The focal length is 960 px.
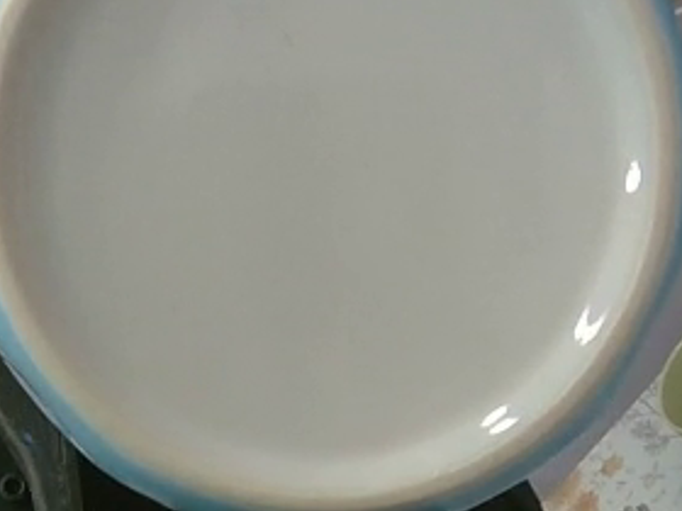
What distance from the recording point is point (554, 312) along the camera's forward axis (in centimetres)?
9.7

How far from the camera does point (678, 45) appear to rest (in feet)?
0.322

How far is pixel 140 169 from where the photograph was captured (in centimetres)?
9.2

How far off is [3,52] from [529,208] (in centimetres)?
5.2

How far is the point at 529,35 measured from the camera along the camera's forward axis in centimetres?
9.4

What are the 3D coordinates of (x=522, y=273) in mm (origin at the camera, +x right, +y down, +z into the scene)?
(18, 2, 96)

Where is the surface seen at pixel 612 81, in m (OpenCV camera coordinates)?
(0.026, -0.017, 0.096)

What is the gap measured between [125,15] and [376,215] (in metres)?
0.030

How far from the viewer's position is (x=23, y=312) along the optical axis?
0.090m

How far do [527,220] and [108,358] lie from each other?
4.3 centimetres

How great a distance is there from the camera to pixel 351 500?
0.095 metres

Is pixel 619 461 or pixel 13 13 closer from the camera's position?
pixel 13 13

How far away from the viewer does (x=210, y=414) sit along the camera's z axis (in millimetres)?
94

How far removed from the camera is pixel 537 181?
96mm

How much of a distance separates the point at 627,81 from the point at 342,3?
2.9cm

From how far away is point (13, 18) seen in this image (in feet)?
0.292

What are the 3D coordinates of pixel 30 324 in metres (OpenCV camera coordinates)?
(-0.030, 0.007, 0.091)

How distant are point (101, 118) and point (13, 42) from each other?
0.010 m

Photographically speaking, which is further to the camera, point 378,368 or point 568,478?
point 568,478
